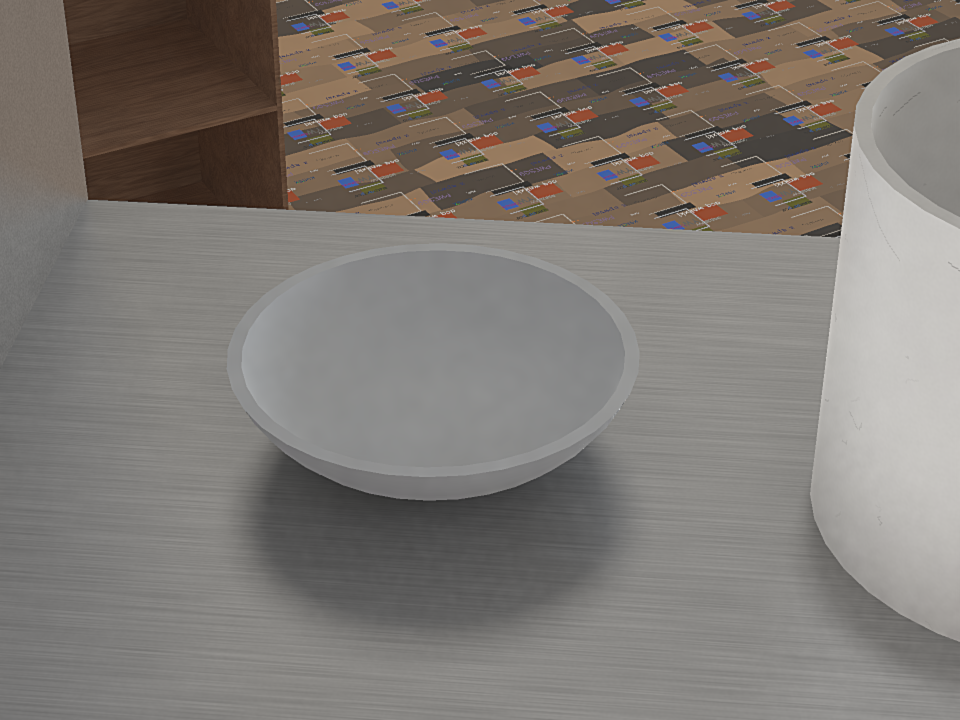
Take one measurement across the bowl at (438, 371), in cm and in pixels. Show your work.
True size ≈ 8.3 cm
Edges: (229, 379), (638, 364)
Size in the image = √((638 - 229)² + (379 - 364)²) = 409 px
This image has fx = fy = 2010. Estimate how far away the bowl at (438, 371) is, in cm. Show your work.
Depth = focal length · true size / size in the image = 2010 · 8.3 / 409 = 40.8 cm
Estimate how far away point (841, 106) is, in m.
2.94
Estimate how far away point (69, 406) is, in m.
0.43
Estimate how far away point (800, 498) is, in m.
0.41
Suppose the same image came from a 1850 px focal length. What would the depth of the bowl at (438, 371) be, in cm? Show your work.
Depth = focal length · true size / size in the image = 1850 · 8.3 / 409 = 37.5 cm
